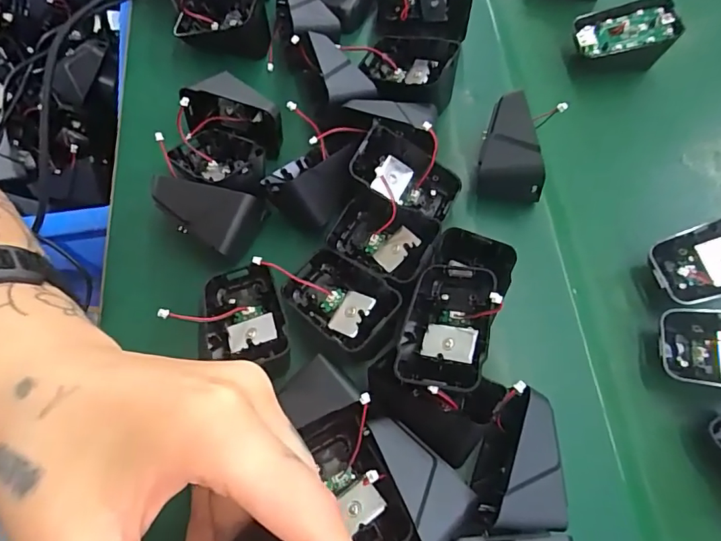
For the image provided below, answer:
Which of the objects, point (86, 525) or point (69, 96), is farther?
point (69, 96)

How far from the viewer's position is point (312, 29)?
13.69 inches

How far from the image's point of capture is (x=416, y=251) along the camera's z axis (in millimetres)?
289

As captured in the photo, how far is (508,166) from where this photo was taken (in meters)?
0.300

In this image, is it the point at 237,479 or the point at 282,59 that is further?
the point at 282,59

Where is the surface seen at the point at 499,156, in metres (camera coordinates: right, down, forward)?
(0.087, -0.071, 0.304)

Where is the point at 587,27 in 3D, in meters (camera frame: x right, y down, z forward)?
(0.176, -0.188, 0.377)

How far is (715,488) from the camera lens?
0.272 m

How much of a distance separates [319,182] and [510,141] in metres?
0.122

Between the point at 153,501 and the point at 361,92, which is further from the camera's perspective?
the point at 361,92

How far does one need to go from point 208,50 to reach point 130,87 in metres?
0.074

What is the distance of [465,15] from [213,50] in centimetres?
19.5

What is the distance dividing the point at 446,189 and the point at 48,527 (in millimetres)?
269

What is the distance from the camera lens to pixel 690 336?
11.51 inches

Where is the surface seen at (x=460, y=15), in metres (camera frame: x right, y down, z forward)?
(0.075, -0.192, 0.366)

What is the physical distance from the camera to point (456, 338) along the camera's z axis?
0.856 feet

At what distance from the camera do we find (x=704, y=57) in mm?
1056

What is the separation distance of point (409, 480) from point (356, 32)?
1.080 feet

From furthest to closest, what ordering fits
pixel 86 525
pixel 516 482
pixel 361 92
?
pixel 361 92, pixel 516 482, pixel 86 525

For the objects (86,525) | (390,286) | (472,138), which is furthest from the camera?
(472,138)

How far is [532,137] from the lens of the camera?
301mm

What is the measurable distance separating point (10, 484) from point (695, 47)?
4.462ft

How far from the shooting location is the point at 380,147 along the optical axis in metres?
0.318
